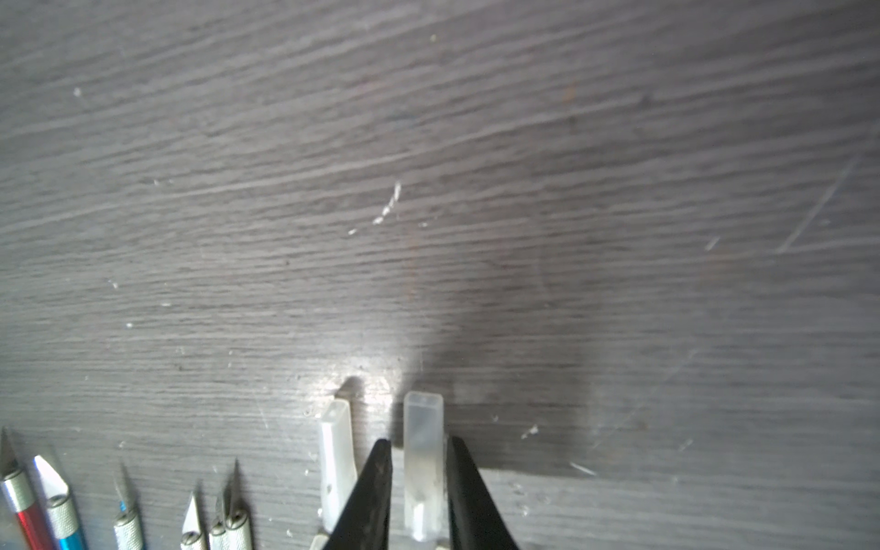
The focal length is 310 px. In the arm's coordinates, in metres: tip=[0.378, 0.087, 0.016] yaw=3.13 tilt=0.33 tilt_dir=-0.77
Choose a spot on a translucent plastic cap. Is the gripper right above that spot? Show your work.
Translucent plastic cap: at (422, 418)
Spot straight below the gripper: (428, 451)
Error right in the image: about -0.002 m
Error up in the image: about 0.011 m
Image right, in the arm's axes = (cos(yaw), sin(yaw)) = (cos(3.13), sin(3.13)) = (-1.000, 0.012)
Image up, in the arm's axes = (-sin(yaw), cos(yaw)) = (-0.012, -1.000)
Move = error right * image right + error up * image up = -0.002 * (-1.000, 0.012) + 0.011 * (-0.012, -1.000) = (0.002, -0.011) m
Goal = tip + move = (0.378, 0.087) + (0.002, -0.011) = (0.380, 0.076) m
Distance to move = sqrt(0.002^2 + (-0.011)^2) = 0.011 m
Lined up (within 0.02 m)? 0.011 < 0.02, so yes
